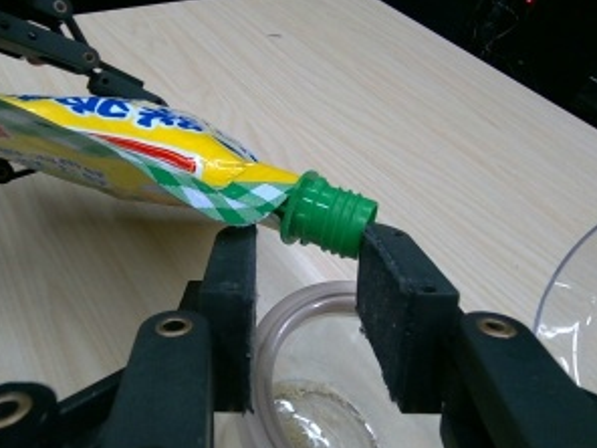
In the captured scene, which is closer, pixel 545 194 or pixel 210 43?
pixel 545 194

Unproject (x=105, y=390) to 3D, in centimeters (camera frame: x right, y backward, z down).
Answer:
(-3.0, -6.6, 2.6)

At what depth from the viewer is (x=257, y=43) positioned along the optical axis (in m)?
0.470

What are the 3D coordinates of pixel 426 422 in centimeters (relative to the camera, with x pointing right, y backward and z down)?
(6.6, -23.0, 10.3)

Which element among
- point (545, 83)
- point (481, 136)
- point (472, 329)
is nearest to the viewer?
point (472, 329)

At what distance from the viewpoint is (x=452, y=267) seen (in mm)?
308

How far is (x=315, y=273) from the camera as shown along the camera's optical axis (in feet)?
0.917

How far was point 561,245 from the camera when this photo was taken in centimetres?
34.7

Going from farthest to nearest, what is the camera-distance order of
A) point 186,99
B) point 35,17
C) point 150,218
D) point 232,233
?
point 186,99, point 150,218, point 35,17, point 232,233

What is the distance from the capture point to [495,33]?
183.1 cm

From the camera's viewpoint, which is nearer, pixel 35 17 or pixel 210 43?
pixel 35 17

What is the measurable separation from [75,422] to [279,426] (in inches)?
2.92

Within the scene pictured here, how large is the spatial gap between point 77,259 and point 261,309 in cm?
11.2

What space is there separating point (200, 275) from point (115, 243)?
5.7cm

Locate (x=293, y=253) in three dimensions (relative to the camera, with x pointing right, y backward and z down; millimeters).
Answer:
(-4, -287, 19)

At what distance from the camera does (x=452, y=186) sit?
36.8cm

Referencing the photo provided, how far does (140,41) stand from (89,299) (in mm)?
299

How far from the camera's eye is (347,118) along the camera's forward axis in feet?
1.335

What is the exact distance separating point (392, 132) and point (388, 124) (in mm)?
12

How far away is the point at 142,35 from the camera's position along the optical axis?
437mm

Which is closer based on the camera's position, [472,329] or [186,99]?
[472,329]

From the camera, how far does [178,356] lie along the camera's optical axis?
0.062m

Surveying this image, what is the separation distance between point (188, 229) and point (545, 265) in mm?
256
